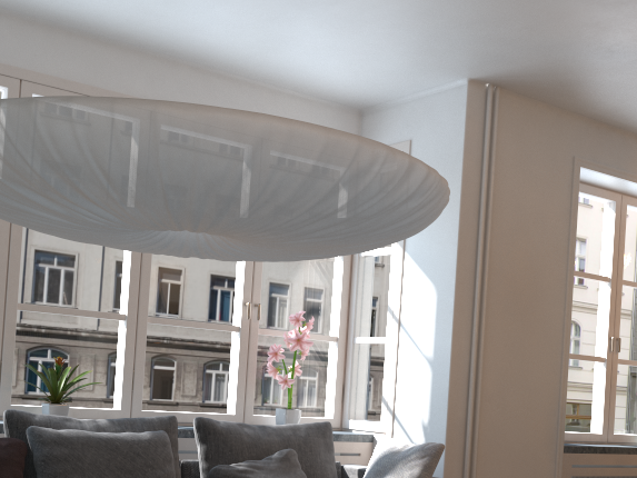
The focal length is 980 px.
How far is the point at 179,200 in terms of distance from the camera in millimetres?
2372

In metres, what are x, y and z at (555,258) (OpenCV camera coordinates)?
(1.40, 0.11, 5.77)

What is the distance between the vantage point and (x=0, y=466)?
13.0ft

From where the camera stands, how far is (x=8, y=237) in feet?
16.1

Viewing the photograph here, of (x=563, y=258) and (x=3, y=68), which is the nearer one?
(x=3, y=68)

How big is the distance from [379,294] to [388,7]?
1919 inches

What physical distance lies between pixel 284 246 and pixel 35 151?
0.75 metres

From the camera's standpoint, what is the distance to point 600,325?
1106 inches

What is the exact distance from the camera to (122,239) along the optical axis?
2889 millimetres

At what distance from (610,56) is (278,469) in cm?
261

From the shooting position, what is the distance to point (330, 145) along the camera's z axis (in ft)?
7.44

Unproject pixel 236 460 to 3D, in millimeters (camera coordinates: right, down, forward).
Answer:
(-403, 1075, 4717)

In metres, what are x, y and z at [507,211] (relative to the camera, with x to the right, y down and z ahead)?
(1.07, -0.15, 5.57)

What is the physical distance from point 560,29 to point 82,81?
7.84 ft

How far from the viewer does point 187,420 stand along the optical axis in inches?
211

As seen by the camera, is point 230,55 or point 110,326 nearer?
point 230,55

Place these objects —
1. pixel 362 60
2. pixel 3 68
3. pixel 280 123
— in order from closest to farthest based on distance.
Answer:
pixel 280 123
pixel 3 68
pixel 362 60

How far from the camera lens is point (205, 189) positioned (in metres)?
2.31

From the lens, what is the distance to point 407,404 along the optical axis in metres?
5.48

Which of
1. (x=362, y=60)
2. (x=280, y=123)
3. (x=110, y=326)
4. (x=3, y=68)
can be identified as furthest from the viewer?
(x=110, y=326)

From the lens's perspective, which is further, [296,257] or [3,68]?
[3,68]

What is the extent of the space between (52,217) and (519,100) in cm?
364

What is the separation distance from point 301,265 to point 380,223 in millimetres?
52796
